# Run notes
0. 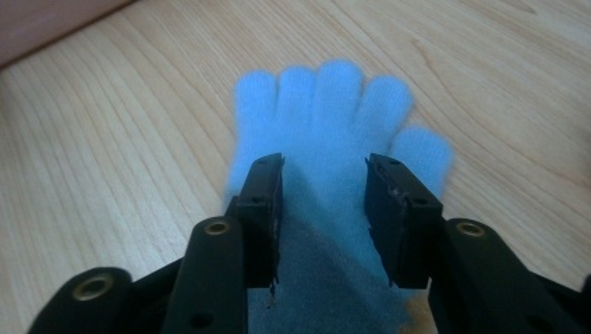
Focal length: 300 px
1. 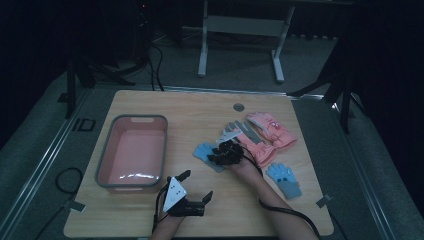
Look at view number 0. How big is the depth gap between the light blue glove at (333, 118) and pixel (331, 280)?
0.043 m
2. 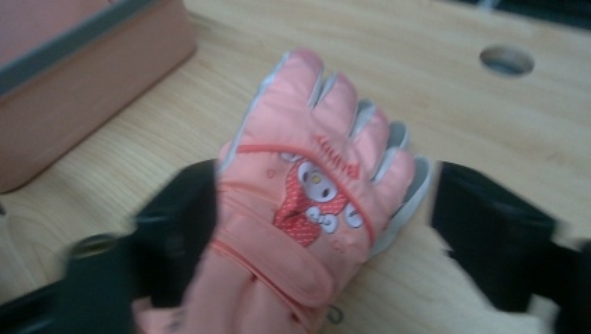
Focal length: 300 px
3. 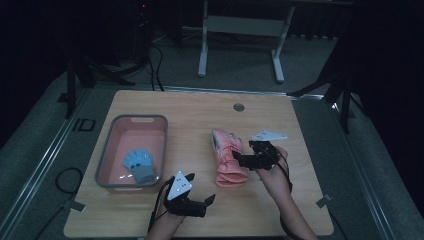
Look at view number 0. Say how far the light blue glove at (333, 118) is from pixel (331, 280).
0.069 m
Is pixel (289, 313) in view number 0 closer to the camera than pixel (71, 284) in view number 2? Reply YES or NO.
NO
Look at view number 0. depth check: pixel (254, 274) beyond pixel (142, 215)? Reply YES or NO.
NO
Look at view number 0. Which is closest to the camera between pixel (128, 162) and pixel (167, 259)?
Pixel (167, 259)
